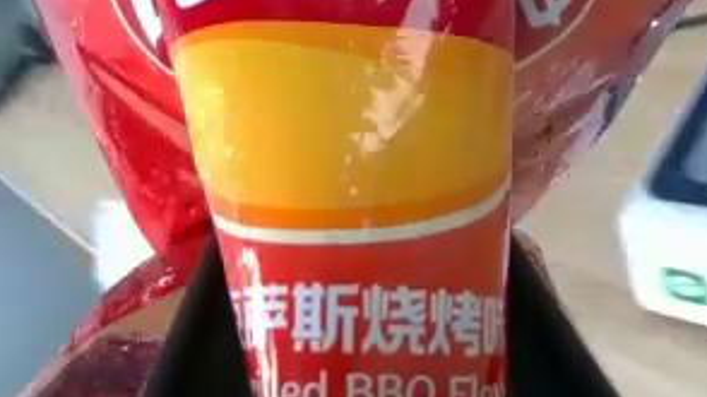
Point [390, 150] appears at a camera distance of 0.069 meters.
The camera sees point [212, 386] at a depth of 0.084 meters.
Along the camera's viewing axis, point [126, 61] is 0.099 meters out.
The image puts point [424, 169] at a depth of 0.069 meters.
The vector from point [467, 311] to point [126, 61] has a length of 0.055 meters.
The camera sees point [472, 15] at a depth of 0.069 meters.
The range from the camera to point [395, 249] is 0.070 meters.
